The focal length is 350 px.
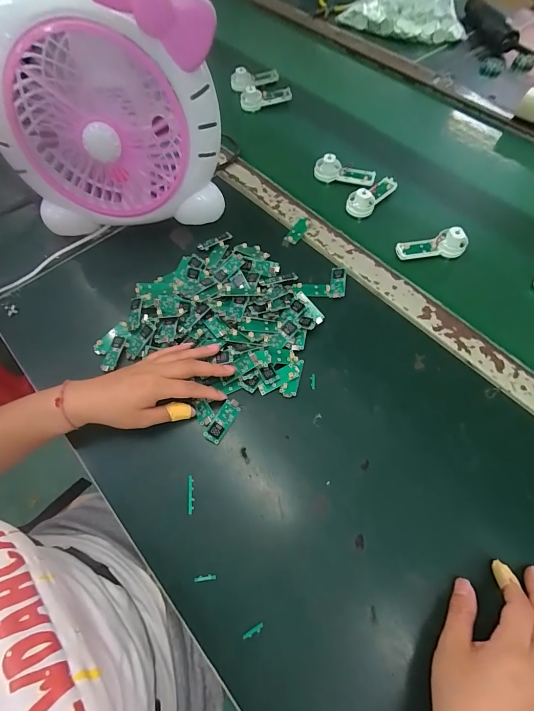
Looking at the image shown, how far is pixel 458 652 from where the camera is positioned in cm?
25.8

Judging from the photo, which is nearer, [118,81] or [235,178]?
[118,81]

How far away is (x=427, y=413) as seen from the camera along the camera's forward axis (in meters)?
0.38

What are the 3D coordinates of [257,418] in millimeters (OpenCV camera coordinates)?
(-12, 72, 379)

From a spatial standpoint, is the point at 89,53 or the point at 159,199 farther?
the point at 159,199

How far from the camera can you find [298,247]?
51.0 centimetres

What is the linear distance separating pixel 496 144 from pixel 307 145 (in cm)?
33.3

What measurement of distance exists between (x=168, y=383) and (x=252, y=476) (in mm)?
130

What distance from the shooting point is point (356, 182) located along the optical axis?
570mm

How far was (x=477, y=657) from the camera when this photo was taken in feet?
0.82

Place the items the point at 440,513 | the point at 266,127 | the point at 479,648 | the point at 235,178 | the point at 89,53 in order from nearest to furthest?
the point at 479,648
the point at 440,513
the point at 89,53
the point at 235,178
the point at 266,127

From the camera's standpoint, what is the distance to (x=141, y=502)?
33.4 cm

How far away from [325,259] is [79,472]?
0.61m

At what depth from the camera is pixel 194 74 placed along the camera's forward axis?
14.89 inches

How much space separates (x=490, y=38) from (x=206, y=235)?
2.334ft

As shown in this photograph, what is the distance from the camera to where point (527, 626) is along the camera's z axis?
0.26 meters

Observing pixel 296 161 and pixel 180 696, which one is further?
pixel 296 161

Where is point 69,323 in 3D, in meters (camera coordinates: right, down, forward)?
(-0.269, -0.041, 0.460)

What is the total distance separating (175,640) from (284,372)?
0.33 meters

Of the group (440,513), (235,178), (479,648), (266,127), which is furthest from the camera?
(266,127)

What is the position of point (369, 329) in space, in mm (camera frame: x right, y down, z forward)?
(124, -29, 434)

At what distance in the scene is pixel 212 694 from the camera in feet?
1.21

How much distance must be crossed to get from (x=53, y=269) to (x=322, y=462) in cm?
44.6
